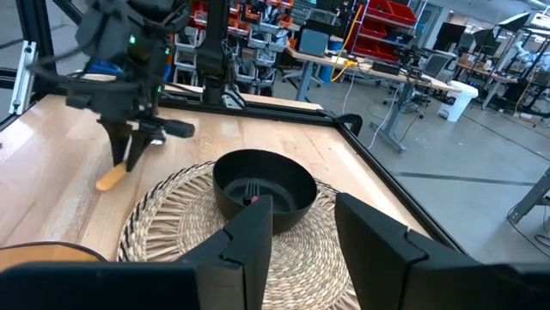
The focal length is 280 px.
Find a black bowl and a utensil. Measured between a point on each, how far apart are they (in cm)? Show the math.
Black bowl: at (263, 187), depth: about 48.9 cm
Utensil: at (113, 179), depth: about 41.8 cm
Offset across the image: about 22.6 cm
Depth offset = 48.9 - 41.8 = 7.1 cm
Total distance = sqrt(offset across the image^2 + depth offset^2) = sqrt(22.6^2 + 7.1^2) = 23.7 cm
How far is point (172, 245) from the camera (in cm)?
34.7
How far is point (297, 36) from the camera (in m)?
2.390
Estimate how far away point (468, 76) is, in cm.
517.5
